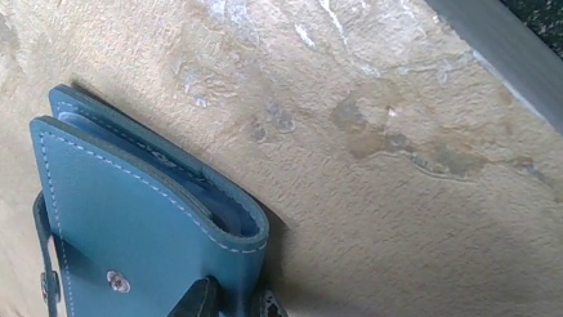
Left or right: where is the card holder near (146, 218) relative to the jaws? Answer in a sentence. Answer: To bring the tool in line with the card holder, nudge it left.
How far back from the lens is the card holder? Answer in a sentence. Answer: From where the picture was taken, the card holder is about 14.3 centimetres away.
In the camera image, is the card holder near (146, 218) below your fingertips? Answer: No.
